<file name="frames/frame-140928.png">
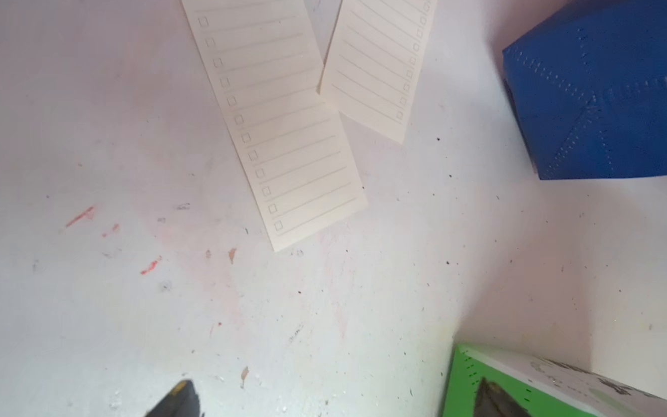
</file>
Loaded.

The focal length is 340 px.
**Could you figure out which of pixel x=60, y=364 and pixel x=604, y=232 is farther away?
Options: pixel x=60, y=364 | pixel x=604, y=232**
pixel x=604, y=232

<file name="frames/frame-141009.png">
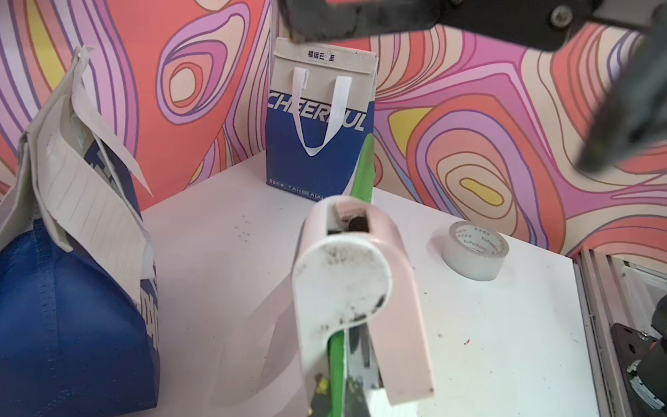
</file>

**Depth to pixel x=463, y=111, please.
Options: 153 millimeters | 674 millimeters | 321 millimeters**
674 millimeters

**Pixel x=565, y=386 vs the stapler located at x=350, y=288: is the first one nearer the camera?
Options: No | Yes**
No

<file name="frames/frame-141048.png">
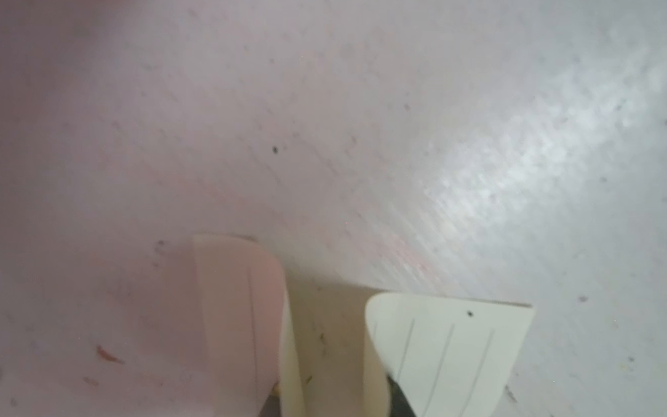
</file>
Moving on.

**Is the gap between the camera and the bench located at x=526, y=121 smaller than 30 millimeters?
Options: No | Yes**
No

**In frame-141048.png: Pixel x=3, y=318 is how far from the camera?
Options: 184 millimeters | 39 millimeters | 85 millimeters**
85 millimeters

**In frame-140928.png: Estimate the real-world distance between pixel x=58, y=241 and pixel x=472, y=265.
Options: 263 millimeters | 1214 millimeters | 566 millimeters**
263 millimeters

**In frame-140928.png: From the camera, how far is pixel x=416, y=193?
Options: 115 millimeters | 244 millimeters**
244 millimeters

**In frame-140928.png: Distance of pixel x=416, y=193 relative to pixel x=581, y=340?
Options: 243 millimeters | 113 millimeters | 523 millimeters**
243 millimeters

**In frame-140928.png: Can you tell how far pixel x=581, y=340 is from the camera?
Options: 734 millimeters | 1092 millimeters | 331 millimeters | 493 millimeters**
331 millimeters

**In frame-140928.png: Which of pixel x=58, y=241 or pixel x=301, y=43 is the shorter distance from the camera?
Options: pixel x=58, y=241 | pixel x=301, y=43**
pixel x=58, y=241

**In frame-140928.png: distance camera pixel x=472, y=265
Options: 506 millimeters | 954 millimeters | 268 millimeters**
268 millimeters

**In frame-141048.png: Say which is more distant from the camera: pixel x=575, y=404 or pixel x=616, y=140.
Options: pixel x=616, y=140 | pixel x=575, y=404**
pixel x=575, y=404

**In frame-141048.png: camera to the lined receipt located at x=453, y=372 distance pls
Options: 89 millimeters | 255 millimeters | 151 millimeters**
89 millimeters

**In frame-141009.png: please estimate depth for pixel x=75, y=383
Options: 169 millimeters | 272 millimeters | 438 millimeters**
272 millimeters

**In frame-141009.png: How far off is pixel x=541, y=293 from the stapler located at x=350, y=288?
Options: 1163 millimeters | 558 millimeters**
558 millimeters

